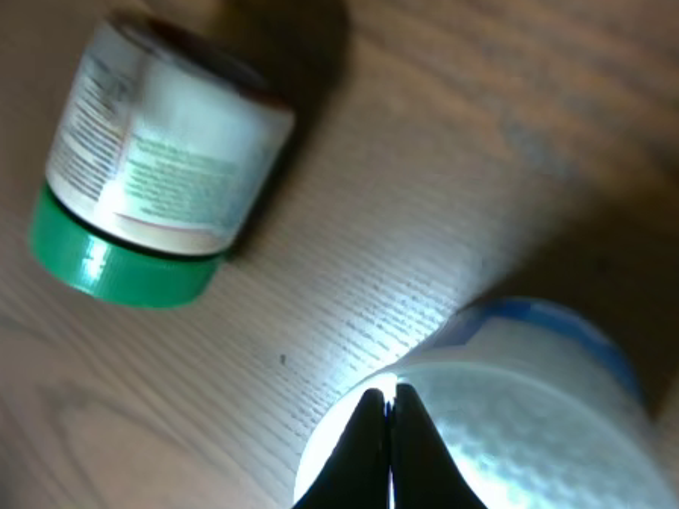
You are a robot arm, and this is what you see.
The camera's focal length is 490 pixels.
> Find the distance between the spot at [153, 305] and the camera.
17.6 centimeters
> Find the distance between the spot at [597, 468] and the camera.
9.2 centimeters
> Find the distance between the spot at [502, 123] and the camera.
15.8 centimeters
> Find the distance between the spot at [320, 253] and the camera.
19.5 centimeters
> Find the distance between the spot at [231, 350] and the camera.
22.2 centimeters
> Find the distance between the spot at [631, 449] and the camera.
9.1 centimeters
